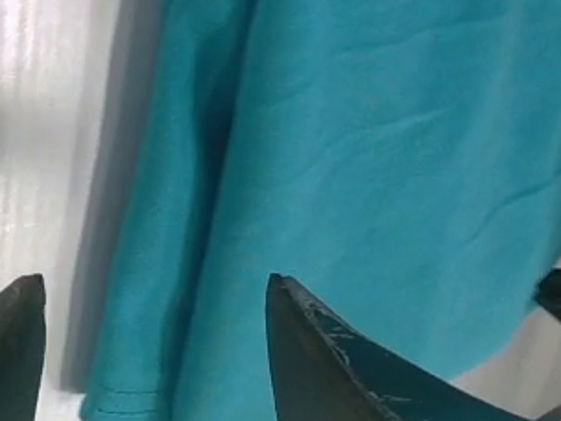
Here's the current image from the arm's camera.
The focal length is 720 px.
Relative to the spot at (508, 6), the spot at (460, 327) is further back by 66 millimetres.
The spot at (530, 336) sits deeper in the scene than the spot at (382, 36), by 237 millimetres.
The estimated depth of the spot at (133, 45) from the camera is 159 millimetres.
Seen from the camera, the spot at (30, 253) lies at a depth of 161 millimetres.
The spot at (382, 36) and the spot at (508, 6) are 54 millimetres apart.
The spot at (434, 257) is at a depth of 256 millimetres.
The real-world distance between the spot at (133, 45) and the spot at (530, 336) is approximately 338 millimetres.
